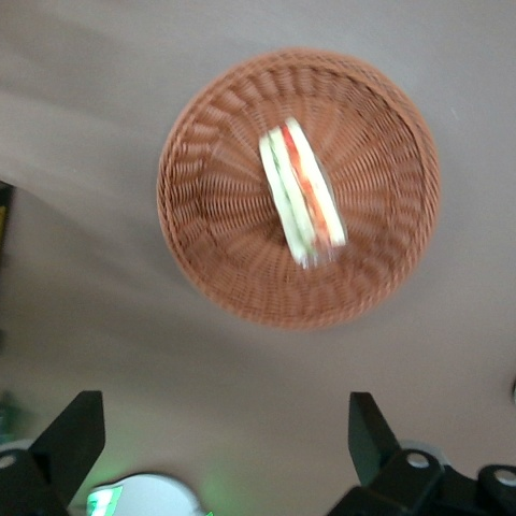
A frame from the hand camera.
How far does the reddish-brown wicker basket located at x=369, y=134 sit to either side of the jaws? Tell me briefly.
About 13.0 cm right.
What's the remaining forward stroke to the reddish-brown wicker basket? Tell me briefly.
Approx. 31.1 cm.
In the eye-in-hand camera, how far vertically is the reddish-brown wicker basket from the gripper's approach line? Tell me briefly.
Should be 14.1 cm up.
